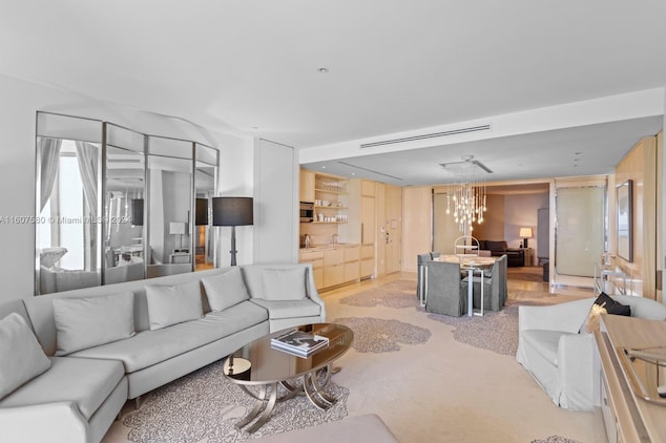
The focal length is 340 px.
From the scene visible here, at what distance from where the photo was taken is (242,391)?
2837mm

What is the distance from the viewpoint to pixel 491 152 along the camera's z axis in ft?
16.0

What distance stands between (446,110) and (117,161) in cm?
363

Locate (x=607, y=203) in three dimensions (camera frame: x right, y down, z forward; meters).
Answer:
(5.58, -0.37, 6.94)

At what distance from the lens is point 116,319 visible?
284 cm

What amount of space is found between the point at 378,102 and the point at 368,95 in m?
0.23

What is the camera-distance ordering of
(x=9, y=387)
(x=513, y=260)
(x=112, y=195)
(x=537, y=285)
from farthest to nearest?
(x=513, y=260) > (x=537, y=285) > (x=112, y=195) > (x=9, y=387)

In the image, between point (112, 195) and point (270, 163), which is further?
point (270, 163)

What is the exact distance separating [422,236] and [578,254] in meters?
3.46

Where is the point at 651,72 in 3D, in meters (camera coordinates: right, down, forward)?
(2.63, -1.23, 2.82)

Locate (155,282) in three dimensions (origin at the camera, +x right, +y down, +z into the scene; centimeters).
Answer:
(-180, 63, 348)

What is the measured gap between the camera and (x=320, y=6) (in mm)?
1995

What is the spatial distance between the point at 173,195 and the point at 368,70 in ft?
9.17

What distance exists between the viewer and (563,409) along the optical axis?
2553 millimetres

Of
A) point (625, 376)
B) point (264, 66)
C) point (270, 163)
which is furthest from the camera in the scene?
point (270, 163)

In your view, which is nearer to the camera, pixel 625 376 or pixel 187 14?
pixel 625 376

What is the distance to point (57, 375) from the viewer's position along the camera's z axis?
217 cm

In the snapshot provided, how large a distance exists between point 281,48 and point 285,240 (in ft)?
11.4

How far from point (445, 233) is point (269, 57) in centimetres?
761

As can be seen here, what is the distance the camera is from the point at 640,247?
391 cm

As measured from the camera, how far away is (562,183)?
7.41 metres

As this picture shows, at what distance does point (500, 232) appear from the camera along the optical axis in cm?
1174

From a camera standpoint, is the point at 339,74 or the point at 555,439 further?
the point at 339,74
